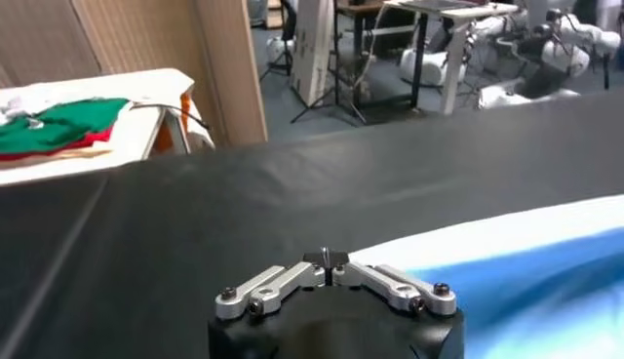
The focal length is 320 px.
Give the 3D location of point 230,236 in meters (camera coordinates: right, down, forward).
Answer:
(-0.098, 0.067, 0.381)

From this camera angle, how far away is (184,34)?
5.289 ft

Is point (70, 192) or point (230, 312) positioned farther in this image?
point (70, 192)

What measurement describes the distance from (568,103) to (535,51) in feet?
4.90

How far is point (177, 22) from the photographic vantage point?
5.150 feet

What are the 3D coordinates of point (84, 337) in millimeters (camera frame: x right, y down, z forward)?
(-209, 143, 290)

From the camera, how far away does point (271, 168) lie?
0.49 meters

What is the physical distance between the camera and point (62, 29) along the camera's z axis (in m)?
1.34

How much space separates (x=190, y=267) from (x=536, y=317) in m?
0.34

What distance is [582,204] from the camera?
0.38 m

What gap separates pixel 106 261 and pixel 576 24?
6.016 ft

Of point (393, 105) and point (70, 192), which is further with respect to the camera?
point (393, 105)

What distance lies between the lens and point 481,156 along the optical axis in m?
0.48

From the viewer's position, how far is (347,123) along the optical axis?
7.804 feet

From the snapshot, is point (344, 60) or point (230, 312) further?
point (344, 60)

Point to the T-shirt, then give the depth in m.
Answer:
(517, 263), 0.321 m

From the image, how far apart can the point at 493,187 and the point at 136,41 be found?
1629 millimetres

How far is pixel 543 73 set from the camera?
1.90m
